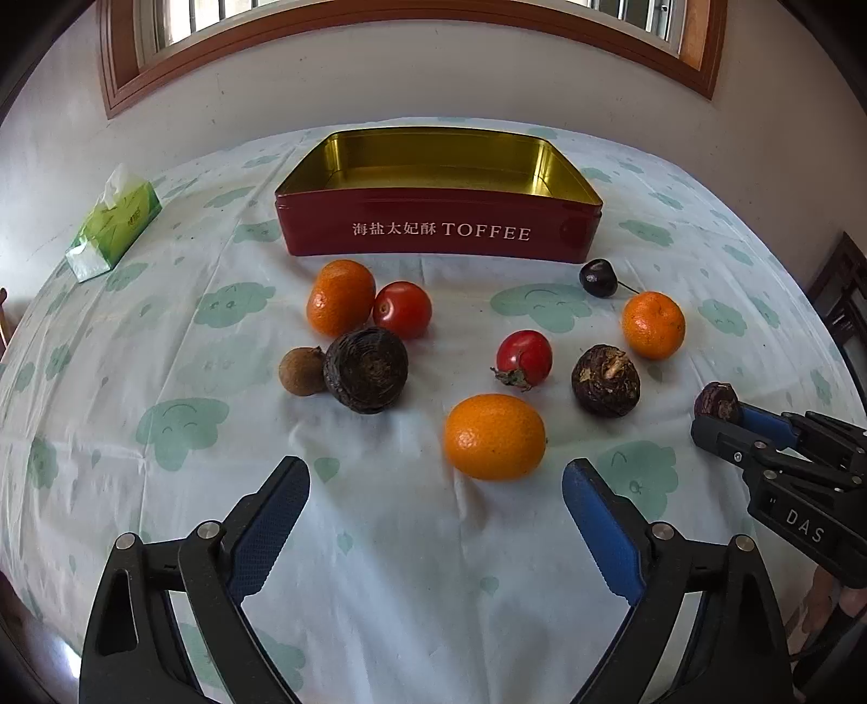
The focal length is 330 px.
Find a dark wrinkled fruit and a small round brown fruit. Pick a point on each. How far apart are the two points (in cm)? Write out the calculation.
Dark wrinkled fruit: pixel (366, 367), depth ≈ 14.3 cm
Small round brown fruit: pixel (299, 372), depth ≈ 14.5 cm
Difference across the image ≈ 3.3 cm
Depth difference = 14.5 − 14.3 = 0.2 cm
Distance = √(difference across the image² + depth difference²) = √(3.3² + 0.2²) = 3.3 cm
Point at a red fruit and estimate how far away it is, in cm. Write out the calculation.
Location: (525, 353)
Opposite edges: (515, 385), (534, 331)
Apparent size = √((534 − 515)² + (385 − 331)²) = 57 px
Real size ≈ 2.8 cm
Distance from the camera = focal length × real size / apparent size = 330 × 2.8 / 57 = 16.2 cm
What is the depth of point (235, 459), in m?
0.136
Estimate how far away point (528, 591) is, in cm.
10.8
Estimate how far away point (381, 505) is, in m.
0.129
